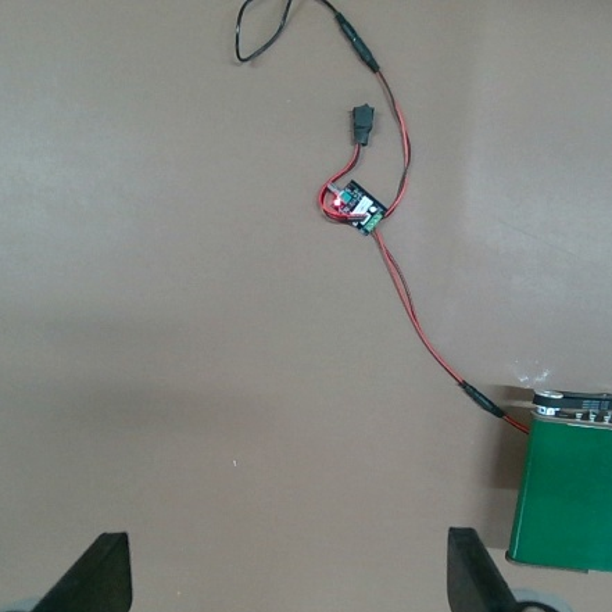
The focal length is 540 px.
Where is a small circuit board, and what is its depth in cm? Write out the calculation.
Position in the image: (354, 201)
Endpoints: (340, 192), (377, 223)
Span in the image = √((377 − 340)² + (223 − 192)²) = 48 px
Actual span ≈ 5.0 cm
Depth = focal length × actual span ÷ span in the image = 540 × 5.0 ÷ 48 = 56.2 cm
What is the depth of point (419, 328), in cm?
57.9
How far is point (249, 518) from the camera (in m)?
0.608
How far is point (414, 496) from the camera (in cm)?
60.5
